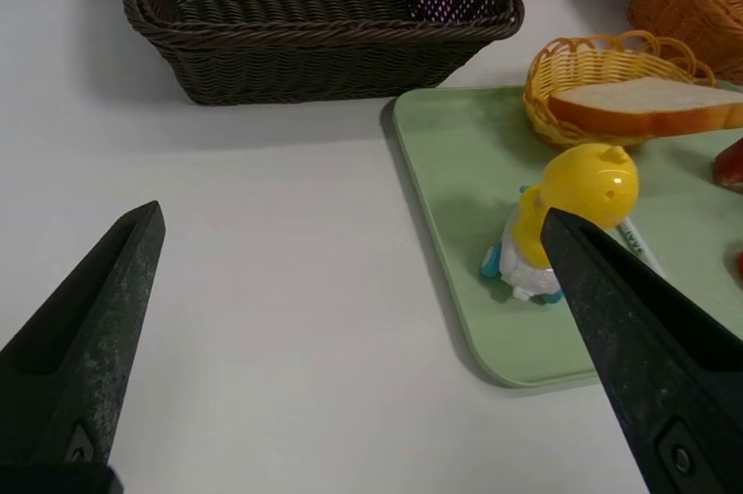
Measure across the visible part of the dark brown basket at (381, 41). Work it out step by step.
Actual size ≈ 27.5 cm
Opposite edges: (133, 26), (519, 26)
Size in the image = 519 - 133 = 386 px
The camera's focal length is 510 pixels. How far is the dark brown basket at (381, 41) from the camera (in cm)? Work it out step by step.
Distance from the camera = focal length * actual size / size in the image = 510 * 27.5 / 386 = 36.3 cm
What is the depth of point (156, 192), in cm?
38.4
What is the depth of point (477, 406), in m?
0.32
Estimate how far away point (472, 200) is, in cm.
41.0
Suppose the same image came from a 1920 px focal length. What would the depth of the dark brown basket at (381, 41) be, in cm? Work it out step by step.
Distance from the camera = focal length * actual size / size in the image = 1920 * 27.5 / 386 = 136.8 cm
